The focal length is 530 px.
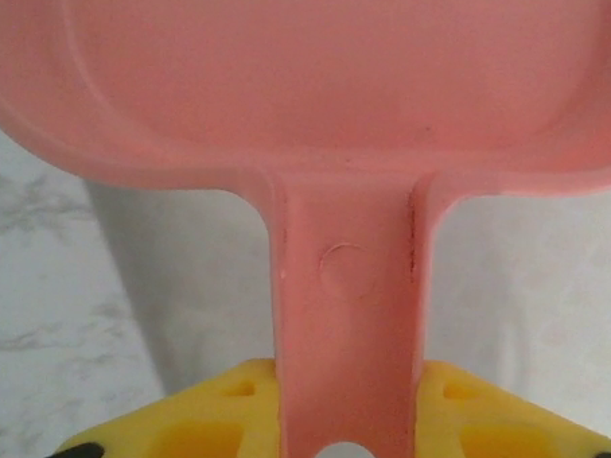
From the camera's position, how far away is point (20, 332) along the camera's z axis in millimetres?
508

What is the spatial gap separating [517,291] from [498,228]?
0.072 metres

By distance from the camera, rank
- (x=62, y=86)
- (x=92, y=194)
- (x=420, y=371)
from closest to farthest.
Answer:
(x=420, y=371), (x=62, y=86), (x=92, y=194)

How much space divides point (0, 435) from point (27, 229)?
199 millimetres

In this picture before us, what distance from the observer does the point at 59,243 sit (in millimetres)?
585

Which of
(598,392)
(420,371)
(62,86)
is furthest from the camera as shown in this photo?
(598,392)

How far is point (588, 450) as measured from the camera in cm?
6.4

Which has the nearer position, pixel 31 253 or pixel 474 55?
pixel 474 55

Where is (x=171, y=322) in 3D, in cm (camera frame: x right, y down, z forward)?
(-17.3, 12.2, 69.9)

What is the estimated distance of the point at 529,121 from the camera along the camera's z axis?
0.368 feet

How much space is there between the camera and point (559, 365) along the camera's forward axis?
548 mm

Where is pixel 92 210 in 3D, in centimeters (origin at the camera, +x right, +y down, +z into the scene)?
(-25.3, -2.2, 64.6)

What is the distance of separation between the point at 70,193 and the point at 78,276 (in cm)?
10.1

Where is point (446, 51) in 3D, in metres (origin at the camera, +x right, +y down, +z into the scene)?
(0.031, -0.039, 0.113)

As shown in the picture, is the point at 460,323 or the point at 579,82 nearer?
the point at 579,82

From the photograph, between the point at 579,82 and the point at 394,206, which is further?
the point at 579,82

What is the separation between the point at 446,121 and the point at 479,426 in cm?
6.7

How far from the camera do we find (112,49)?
118mm

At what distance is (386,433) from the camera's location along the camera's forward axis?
0.284ft

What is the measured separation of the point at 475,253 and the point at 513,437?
518 mm

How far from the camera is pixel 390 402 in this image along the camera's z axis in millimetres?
86

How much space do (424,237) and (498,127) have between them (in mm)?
47

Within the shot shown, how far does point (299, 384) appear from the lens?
8.7 centimetres
